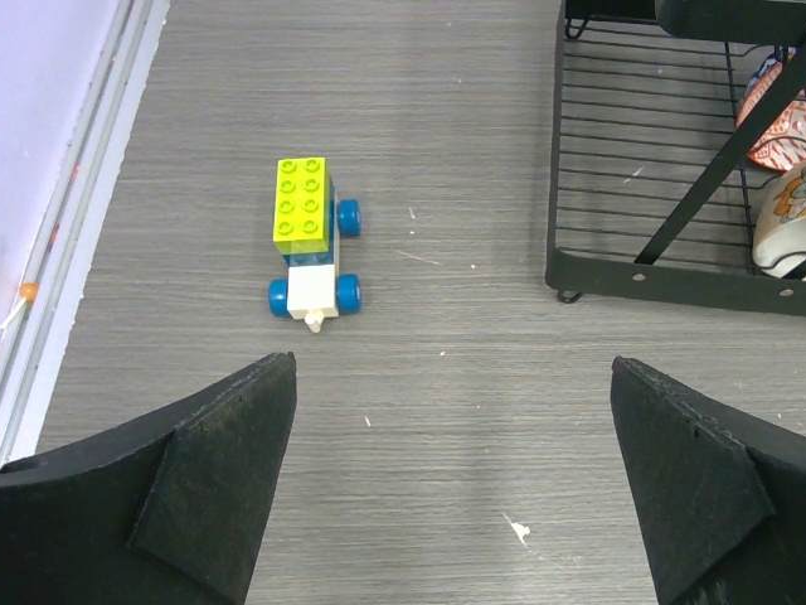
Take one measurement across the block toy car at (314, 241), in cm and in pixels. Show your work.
Physical size: about 11.9 cm
Endpoints: (314, 158), (314, 332)
Size in the image = 332 - 158 = 174 px
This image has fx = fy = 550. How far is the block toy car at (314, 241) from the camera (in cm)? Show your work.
Depth = focal length * physical size / size in the image = 550 * 11.9 / 174 = 37.6 cm
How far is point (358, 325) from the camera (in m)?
0.396
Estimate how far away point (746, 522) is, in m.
0.080
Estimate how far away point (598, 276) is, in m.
0.361
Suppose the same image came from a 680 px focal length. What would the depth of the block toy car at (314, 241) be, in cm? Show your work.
Depth = focal length * physical size / size in the image = 680 * 11.9 / 174 = 46.5 cm
